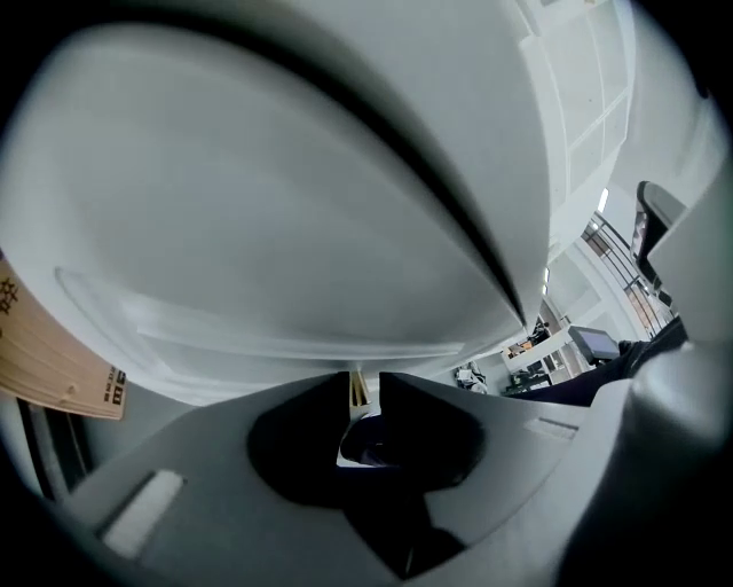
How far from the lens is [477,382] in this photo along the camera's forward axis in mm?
1316

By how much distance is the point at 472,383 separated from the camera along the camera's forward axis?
4.316ft

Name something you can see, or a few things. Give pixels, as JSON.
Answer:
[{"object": "white drawer", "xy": [285, 231]}, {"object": "box", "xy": [46, 367]}]
